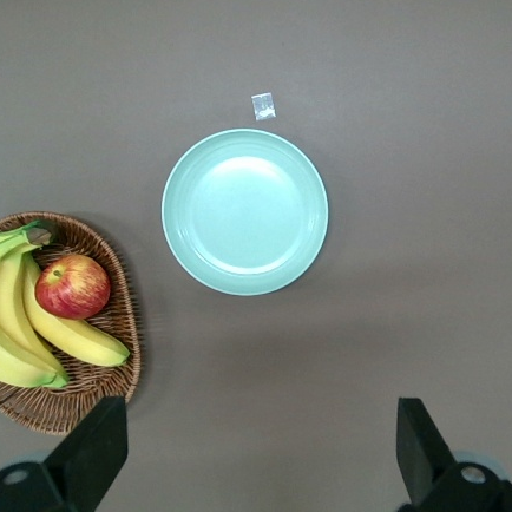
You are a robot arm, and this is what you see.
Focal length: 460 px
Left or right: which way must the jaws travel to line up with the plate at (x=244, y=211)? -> left
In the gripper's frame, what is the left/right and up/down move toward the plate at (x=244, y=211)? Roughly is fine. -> 0.05 meters to the left / 0.05 meters up.
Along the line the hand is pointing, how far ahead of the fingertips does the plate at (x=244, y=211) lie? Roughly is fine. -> Approximately 0.40 meters.
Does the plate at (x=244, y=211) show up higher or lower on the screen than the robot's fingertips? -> Higher.
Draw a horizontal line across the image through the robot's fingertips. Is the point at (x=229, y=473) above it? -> No.
